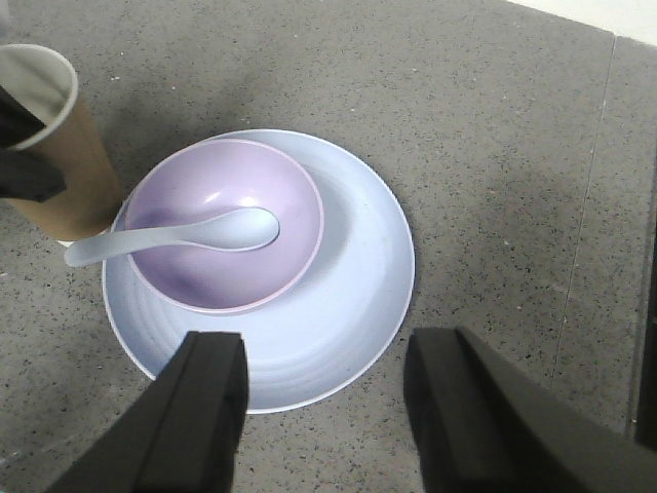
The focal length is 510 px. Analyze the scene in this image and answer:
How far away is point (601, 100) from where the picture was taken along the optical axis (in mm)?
499

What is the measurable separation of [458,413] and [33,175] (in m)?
0.263

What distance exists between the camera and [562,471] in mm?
66

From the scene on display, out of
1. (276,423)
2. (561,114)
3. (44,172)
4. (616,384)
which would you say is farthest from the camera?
(561,114)

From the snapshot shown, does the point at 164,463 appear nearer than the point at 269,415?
Yes

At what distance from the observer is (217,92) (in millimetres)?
475

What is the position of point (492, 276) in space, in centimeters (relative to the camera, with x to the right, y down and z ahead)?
(12.7, 3.8, 40.2)

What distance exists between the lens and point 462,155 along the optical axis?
1.495 ft

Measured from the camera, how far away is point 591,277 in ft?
1.337

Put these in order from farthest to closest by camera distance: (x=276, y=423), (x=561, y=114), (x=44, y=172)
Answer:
(x=561, y=114) > (x=276, y=423) > (x=44, y=172)

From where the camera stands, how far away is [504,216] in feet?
1.406

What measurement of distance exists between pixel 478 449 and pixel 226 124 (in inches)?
16.41

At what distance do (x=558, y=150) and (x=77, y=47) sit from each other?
46.1cm

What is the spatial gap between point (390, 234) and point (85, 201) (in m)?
0.219

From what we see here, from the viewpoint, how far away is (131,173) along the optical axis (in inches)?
16.91

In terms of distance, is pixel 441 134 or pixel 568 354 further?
pixel 441 134

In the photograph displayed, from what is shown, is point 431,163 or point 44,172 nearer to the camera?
point 44,172

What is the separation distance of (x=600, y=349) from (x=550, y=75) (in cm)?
27.5

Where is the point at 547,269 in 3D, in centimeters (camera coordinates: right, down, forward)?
(17.3, 3.2, 40.8)

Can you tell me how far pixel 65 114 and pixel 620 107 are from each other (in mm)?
479

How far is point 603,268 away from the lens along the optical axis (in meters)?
0.412

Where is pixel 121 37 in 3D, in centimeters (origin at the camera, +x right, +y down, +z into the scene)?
(-20.3, -18.7, 50.1)

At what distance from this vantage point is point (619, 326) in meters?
0.390
